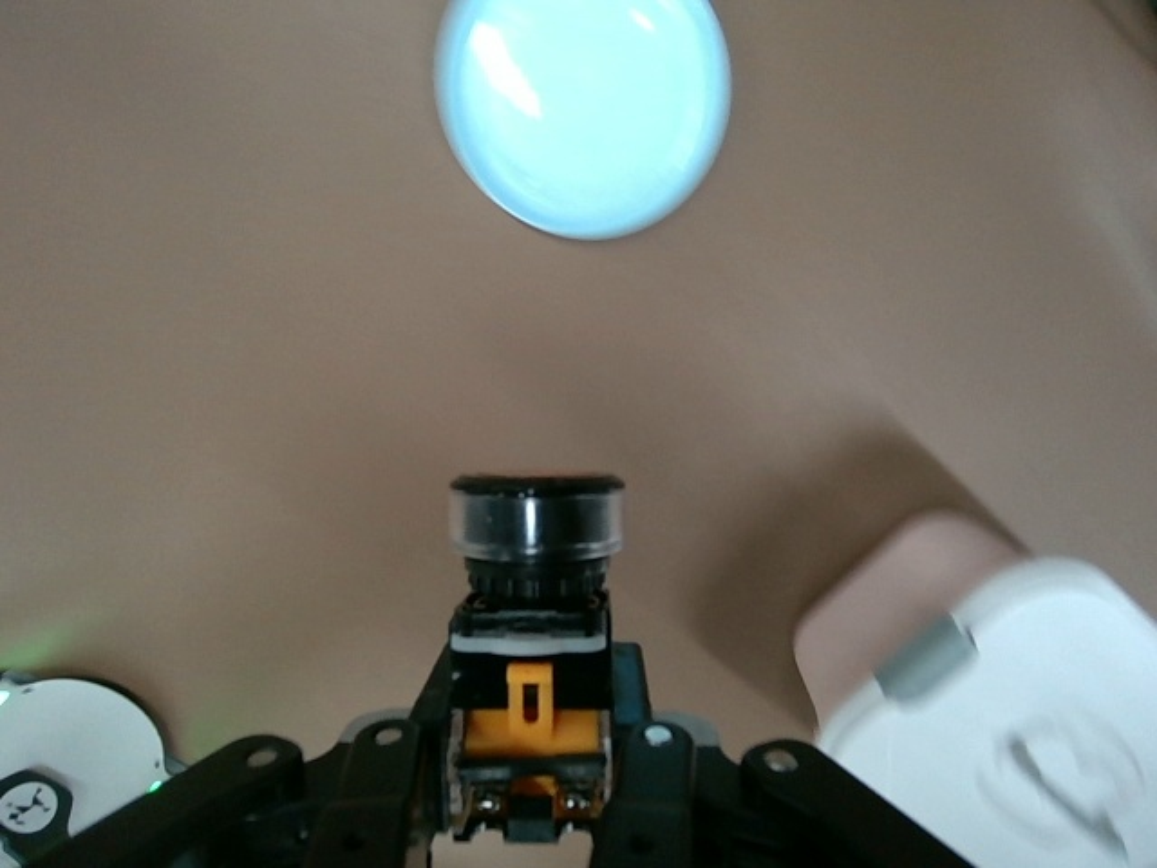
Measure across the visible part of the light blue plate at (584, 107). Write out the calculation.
Actual span: about 19.1 cm
Edge pixels: (442, 119), (725, 119)
Span in pixels = 725 - 442 = 283 px
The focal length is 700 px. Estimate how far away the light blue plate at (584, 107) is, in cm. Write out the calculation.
Distance = focal length * actual span / span in pixels = 700 * 19.1 / 283 = 47.2 cm
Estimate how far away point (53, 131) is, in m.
0.47
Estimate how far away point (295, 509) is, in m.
0.57
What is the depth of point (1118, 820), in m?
0.52
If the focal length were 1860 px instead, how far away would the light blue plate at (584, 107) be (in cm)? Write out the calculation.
Distance = focal length * actual span / span in pixels = 1860 * 19.1 / 283 = 125.5 cm
